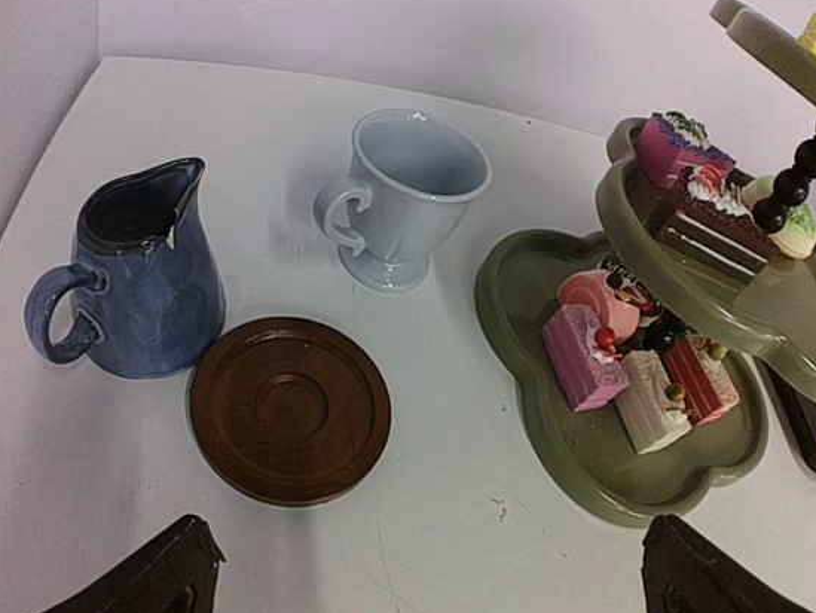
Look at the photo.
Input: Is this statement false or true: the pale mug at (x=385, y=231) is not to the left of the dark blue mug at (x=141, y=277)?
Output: true
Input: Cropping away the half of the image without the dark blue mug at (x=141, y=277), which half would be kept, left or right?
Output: left
